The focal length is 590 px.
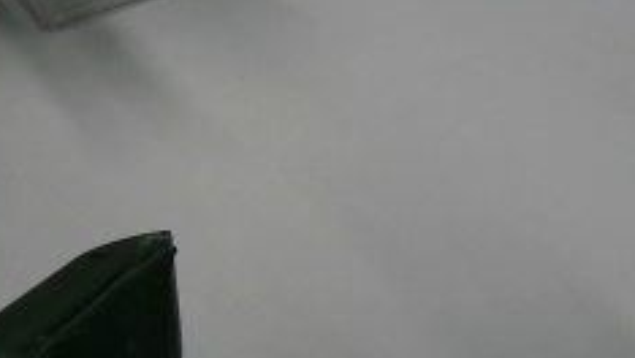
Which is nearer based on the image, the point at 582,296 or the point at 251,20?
the point at 582,296

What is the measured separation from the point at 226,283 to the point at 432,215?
0.078 meters

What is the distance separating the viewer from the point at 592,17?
300 millimetres

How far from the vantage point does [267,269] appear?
0.211 metres

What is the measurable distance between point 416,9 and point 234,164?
0.466ft

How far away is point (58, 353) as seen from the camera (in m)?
0.066

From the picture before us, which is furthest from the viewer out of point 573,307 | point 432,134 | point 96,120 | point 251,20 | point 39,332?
point 251,20

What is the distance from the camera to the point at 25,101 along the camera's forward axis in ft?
0.981

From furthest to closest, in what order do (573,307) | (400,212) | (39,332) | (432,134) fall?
(432,134) → (400,212) → (573,307) → (39,332)

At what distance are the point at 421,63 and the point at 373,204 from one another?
0.094 m

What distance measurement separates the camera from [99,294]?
7.4cm

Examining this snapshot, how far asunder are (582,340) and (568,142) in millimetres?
94

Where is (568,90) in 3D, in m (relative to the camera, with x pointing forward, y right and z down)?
(0.260, 0.116, -0.041)

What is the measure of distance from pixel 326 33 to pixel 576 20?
0.132 m

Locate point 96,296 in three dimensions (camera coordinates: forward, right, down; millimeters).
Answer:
(74, -26, 14)

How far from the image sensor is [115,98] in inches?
11.51

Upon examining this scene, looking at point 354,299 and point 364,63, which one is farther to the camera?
point 364,63

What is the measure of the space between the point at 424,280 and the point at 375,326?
2.4 cm

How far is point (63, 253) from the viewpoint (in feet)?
0.751

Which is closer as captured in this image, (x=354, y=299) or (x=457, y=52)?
(x=354, y=299)

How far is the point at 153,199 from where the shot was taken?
24.3 centimetres

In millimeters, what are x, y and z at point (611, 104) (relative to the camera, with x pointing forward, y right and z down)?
(250, 132, -34)

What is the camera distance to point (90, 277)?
0.078m
